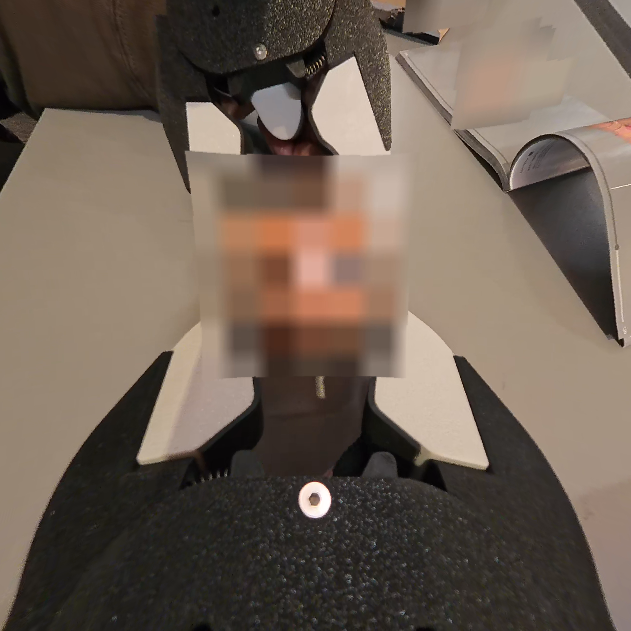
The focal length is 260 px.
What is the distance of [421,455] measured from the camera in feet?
0.205

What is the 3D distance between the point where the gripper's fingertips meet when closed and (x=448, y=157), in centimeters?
18.8

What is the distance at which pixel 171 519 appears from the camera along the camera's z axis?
1.83 inches

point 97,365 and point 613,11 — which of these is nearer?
point 97,365

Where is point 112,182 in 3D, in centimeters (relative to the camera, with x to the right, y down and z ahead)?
(-15.3, -10.1, 20.0)

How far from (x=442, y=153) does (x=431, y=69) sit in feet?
0.374

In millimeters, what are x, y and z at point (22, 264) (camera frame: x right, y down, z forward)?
(-190, -33, 172)

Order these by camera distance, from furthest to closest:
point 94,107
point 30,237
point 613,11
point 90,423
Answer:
point 613,11, point 94,107, point 30,237, point 90,423

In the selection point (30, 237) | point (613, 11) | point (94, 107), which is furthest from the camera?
point (613, 11)

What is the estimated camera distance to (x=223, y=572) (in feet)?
0.135

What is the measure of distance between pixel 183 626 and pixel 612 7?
25.76 inches

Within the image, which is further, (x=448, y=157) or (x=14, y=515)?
(x=448, y=157)

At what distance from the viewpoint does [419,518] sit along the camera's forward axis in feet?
0.157

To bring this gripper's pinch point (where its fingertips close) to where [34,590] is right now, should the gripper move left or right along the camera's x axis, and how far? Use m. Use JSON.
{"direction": "left", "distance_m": 0.044}

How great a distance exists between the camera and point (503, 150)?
0.706 ft

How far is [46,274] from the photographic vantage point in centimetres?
17.0

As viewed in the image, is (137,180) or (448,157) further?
(448,157)

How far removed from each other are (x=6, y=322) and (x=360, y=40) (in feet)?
0.794

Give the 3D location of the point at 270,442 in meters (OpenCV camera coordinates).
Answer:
(-0.024, 0.068, 0.142)

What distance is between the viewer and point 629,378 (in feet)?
0.535

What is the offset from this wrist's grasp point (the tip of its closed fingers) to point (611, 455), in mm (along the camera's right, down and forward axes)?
(164, 86, 2)

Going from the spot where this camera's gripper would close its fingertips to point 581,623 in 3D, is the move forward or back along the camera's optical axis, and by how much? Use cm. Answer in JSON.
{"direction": "back", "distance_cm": 10.4}

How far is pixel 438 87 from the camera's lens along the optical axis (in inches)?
9.98

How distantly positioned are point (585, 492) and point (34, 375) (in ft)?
1.004

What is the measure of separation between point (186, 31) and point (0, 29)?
0.673 ft

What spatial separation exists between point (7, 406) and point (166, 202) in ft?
0.502

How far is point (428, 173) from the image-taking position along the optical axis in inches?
8.59
